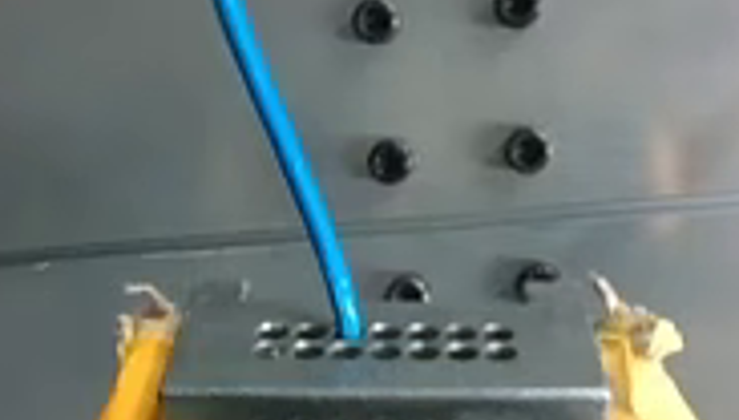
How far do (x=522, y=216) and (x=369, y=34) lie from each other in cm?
5.2

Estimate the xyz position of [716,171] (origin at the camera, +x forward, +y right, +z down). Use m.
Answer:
(0.256, 0.073, -0.008)

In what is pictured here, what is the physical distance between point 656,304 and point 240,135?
0.330 ft

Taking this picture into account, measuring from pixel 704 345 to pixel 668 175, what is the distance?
0.124 feet

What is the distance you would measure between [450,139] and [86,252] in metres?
0.09

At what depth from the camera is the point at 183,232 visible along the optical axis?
28.6 cm

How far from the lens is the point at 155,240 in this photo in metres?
0.29

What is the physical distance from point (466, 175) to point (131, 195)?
0.262 ft

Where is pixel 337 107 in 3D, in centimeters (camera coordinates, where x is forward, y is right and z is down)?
(27.3, -0.7, -2.3)

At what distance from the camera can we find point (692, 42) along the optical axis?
0.25 m

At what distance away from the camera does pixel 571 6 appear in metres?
0.26

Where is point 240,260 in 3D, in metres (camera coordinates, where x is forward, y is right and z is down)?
(0.283, -0.030, 0.012)

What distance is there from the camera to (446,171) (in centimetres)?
26.9

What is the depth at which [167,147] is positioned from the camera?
284 millimetres

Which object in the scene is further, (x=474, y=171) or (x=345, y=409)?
(x=474, y=171)

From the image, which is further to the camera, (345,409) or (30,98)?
(30,98)

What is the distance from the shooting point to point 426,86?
268 mm

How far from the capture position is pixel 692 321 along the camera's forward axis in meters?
0.26

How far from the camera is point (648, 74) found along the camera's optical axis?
257 millimetres
